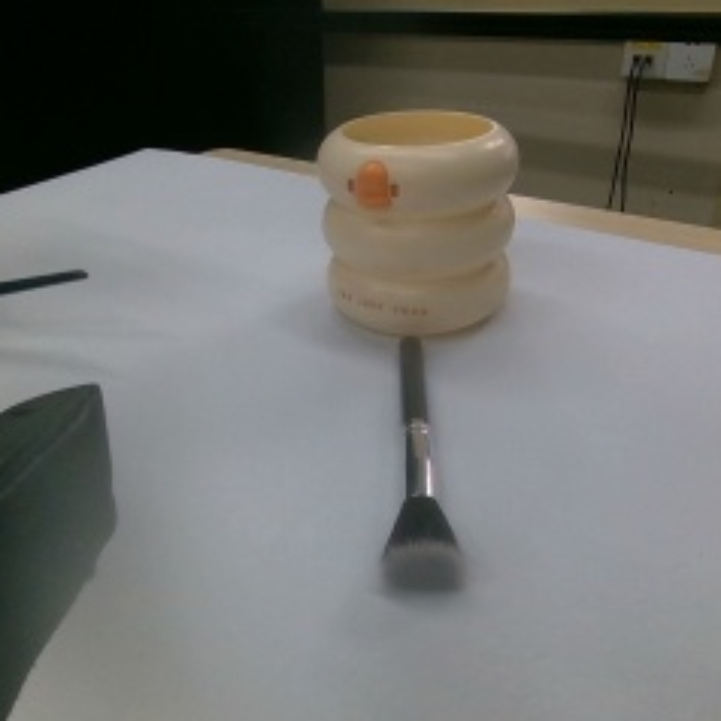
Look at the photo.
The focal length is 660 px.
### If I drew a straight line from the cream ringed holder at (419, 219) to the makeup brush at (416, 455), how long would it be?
Close to 11.8 cm.

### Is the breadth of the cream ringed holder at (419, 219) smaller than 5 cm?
No

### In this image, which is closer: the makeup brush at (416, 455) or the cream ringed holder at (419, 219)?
It's the makeup brush.

